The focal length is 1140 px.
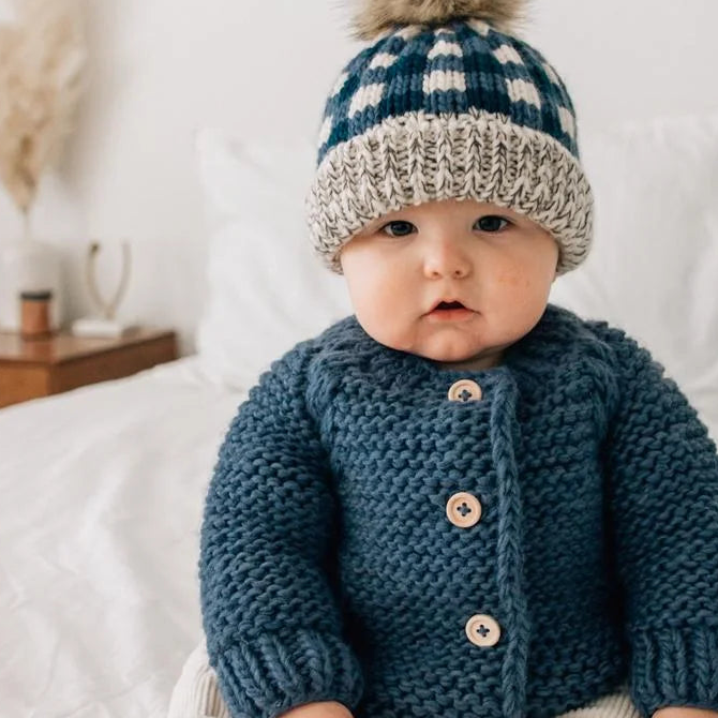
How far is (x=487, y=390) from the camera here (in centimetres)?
85

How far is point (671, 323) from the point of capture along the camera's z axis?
1.86 m

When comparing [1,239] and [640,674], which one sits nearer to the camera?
[640,674]

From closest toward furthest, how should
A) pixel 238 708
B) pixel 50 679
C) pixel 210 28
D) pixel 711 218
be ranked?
pixel 238 708 → pixel 50 679 → pixel 711 218 → pixel 210 28

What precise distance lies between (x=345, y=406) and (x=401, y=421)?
0.16 feet

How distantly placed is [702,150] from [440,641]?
1.32 m

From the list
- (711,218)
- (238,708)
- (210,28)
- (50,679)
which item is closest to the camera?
(238,708)

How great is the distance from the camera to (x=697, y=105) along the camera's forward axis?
2.12 meters

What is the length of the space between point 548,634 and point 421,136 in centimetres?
38

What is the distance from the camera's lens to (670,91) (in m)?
2.13

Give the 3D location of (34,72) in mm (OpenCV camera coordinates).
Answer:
(-720, -636, 2576)

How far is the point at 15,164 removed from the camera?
2.63 metres

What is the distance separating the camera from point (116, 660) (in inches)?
42.4

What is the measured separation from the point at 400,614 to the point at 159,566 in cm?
51

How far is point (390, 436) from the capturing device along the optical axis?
2.81ft

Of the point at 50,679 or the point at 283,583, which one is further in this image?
the point at 50,679

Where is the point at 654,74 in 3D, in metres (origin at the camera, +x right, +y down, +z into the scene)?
(0.55, -0.53, 2.13)

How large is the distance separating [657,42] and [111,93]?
1.25 meters

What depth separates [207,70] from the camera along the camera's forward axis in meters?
2.54

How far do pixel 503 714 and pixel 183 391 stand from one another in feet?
4.28

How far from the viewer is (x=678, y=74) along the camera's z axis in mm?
2118

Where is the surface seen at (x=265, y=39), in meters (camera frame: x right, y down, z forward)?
(-0.20, -0.68, 2.45)

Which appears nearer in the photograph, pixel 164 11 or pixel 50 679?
pixel 50 679
